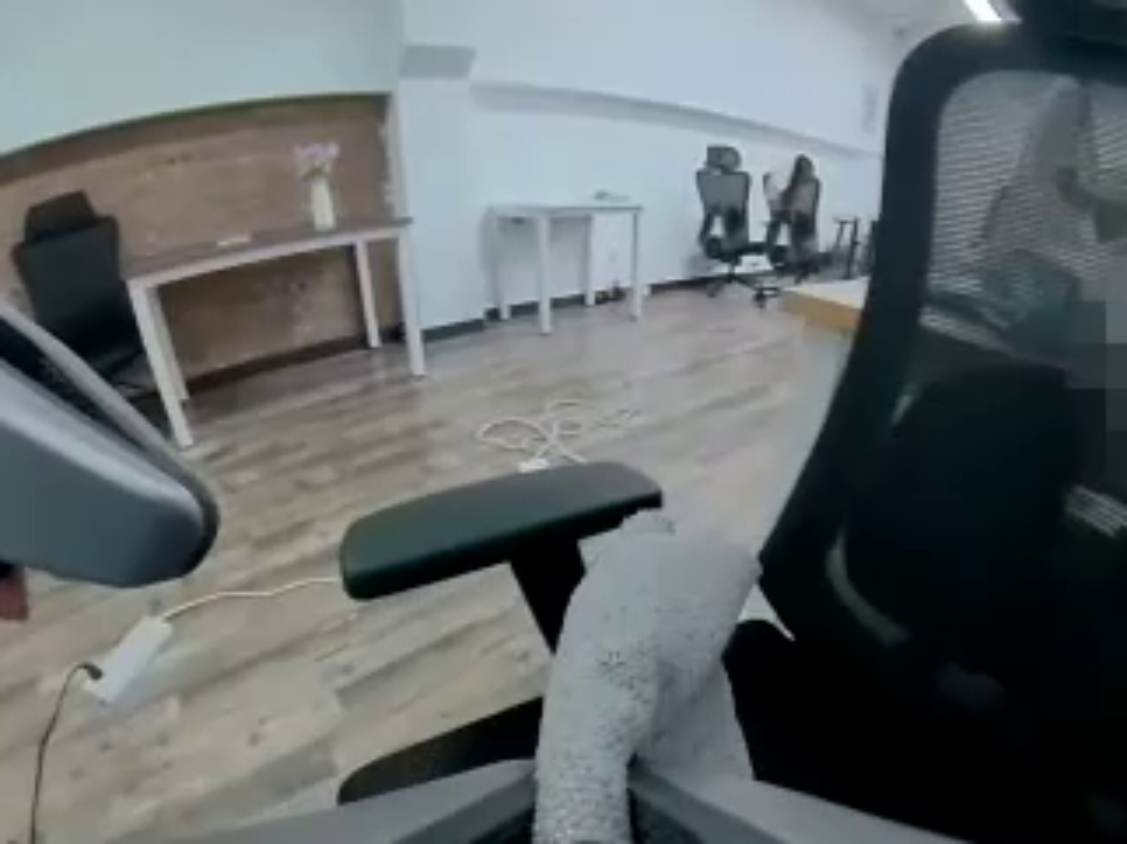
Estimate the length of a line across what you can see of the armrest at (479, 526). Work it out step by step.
Actual span: about 23.2 cm
Edges: (341, 563), (652, 480)
Span in the image = sqrt((652 - 341)^2 + (563 - 480)^2) = 322 px
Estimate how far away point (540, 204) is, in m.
2.842
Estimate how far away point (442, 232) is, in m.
2.751
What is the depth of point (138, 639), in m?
1.006
